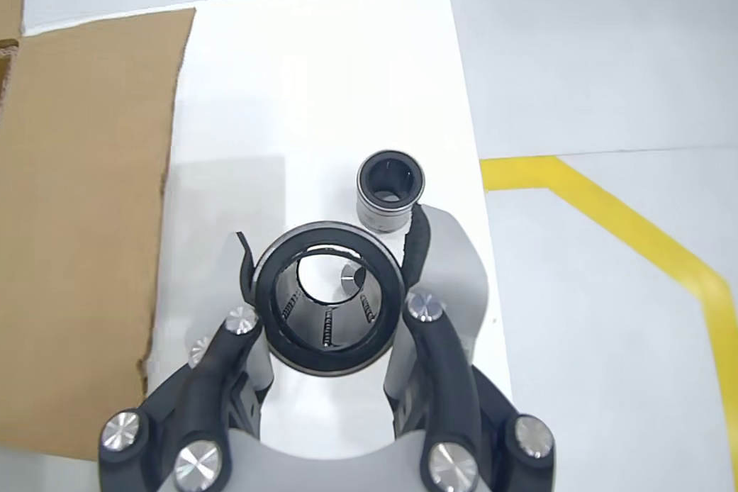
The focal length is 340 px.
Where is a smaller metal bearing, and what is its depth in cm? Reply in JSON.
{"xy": [384, 188], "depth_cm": 27.8}
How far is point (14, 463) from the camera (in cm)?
29.0
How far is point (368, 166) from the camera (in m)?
0.262
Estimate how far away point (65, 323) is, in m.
0.145
